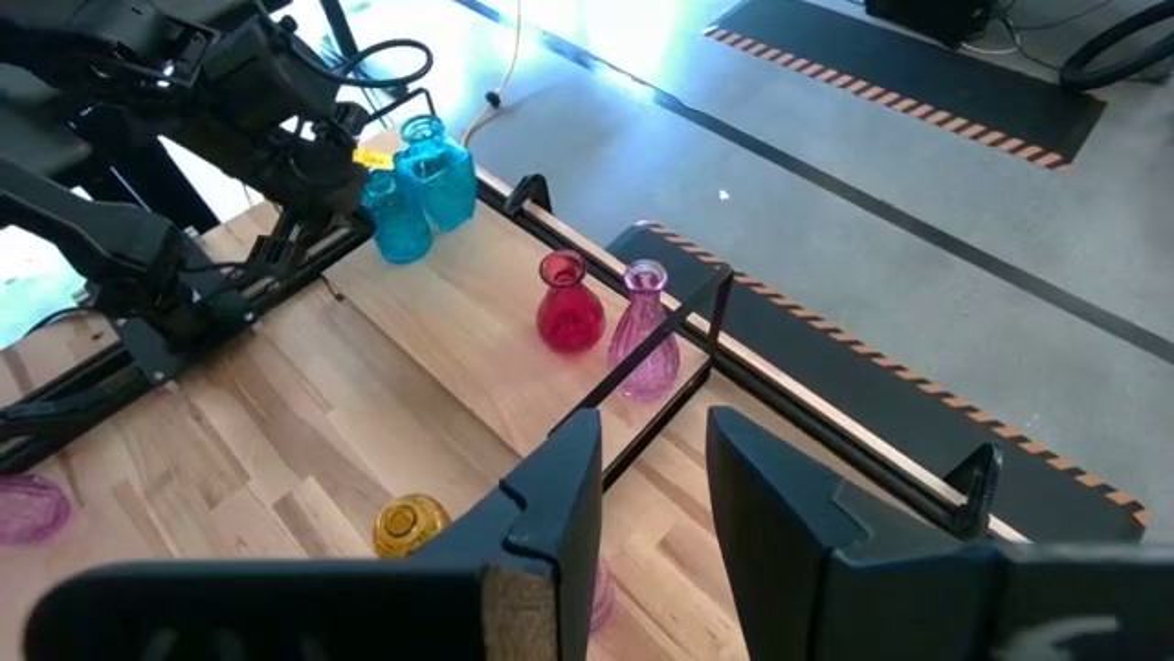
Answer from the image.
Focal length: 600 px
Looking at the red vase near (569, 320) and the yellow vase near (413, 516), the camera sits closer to the yellow vase.
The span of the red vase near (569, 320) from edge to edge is 0.056 m.
